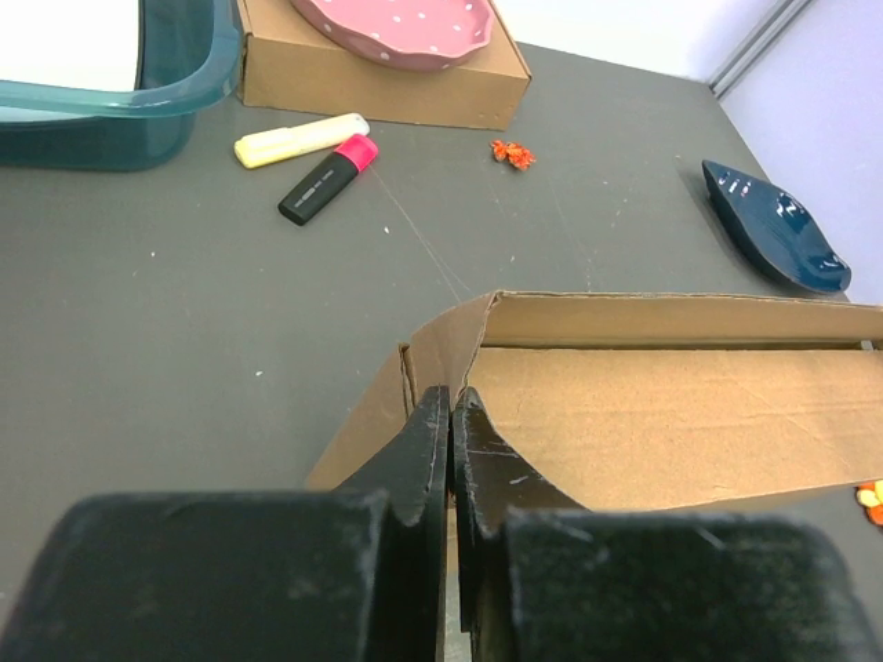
If the gripper needs to retreat from the yellow highlighter seen at (265, 148), does it go left or right from the camera's viewpoint? -> Right.
Would the horizontal pixel coordinate of the centre be larger than that of the box seen at (295, 69)? -> Yes.
Someone sharing the camera's viewpoint is told to glance toward the yellow highlighter seen at (265, 148). With 12 o'clock straight ahead, should they glance nearer 3 o'clock or 9 o'clock? -> 9 o'clock.
